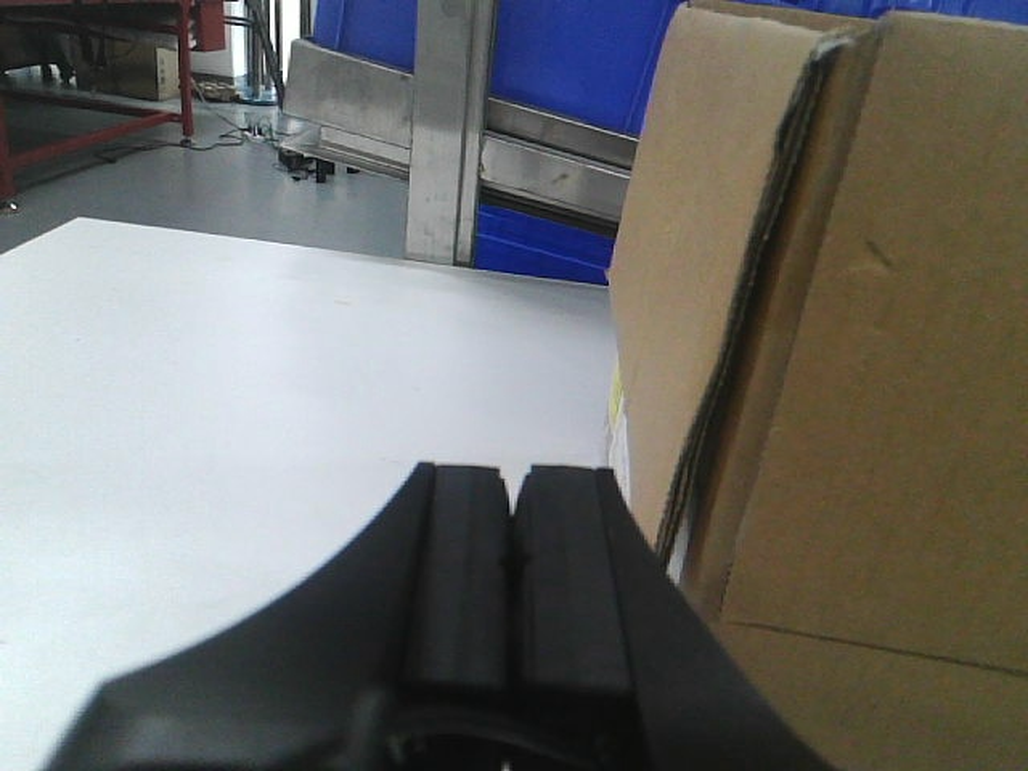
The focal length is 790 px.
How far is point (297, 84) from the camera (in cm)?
72.5
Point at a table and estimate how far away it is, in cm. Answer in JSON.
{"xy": [241, 402], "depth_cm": 48.1}
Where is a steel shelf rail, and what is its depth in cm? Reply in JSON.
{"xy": [545, 161], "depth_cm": 71.4}
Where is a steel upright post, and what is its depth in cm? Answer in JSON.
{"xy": [448, 129], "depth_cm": 69.0}
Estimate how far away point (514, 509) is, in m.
0.10
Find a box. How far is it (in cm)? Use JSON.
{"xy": [836, 355], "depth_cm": 15.8}
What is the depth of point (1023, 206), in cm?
14.1
